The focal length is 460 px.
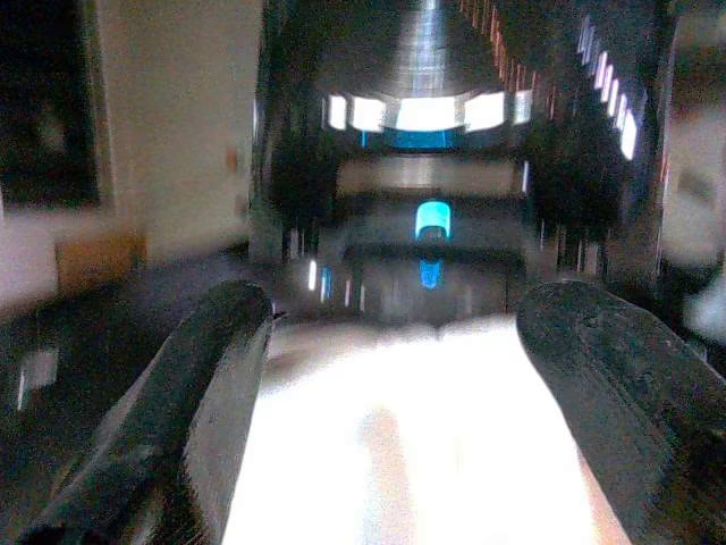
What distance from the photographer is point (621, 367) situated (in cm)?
6.8

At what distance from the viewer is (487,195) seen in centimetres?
48.0

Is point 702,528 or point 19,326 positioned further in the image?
point 19,326

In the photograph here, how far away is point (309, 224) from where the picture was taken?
54.9 centimetres

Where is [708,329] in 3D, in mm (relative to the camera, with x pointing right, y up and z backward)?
(235, -43, -305)

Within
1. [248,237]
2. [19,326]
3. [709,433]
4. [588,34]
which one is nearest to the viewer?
[709,433]

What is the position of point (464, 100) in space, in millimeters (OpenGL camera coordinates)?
(104, 163, -451)

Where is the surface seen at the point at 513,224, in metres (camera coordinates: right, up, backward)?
(0.162, 0.044, -0.483)

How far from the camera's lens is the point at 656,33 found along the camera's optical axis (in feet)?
1.43

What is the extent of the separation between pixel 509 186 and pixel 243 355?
0.43 meters

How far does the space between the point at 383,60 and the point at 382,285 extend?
0.25 m

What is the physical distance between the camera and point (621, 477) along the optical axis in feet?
0.24

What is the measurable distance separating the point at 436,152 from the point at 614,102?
0.17 m

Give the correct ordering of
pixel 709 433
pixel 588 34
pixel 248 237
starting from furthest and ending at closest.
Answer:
pixel 248 237, pixel 588 34, pixel 709 433

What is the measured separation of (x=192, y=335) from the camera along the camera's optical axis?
0.07 m

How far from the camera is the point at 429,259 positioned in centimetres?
52.3

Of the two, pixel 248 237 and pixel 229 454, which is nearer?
pixel 229 454

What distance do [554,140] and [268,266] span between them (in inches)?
13.84

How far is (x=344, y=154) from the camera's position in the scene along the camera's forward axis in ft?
1.63

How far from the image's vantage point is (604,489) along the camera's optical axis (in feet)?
0.26

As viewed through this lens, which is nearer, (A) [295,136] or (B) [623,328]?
(B) [623,328]

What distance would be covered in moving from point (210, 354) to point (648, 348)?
0.217 ft

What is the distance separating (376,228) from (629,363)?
472mm
